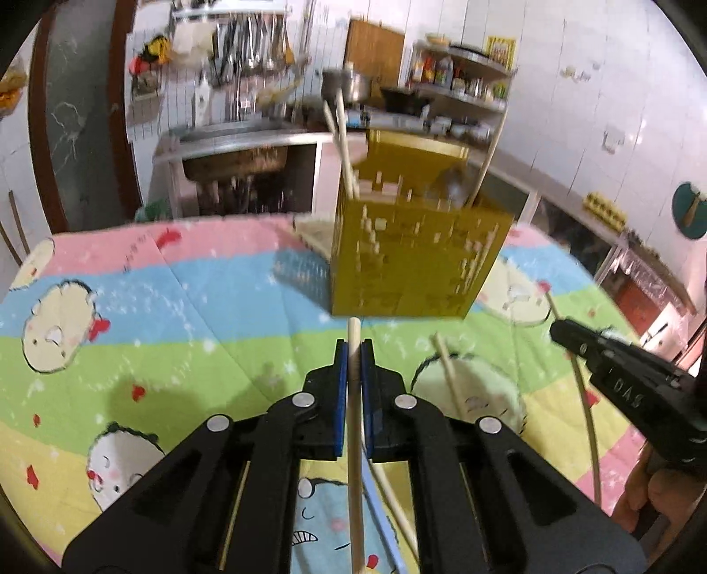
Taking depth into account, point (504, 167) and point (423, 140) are 129.2 cm apart.
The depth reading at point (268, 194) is 136.1 cm.
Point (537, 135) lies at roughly 136.4 cm from the camera.
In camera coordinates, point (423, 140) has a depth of 23.3 cm.
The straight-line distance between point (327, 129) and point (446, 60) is 122.2 cm.
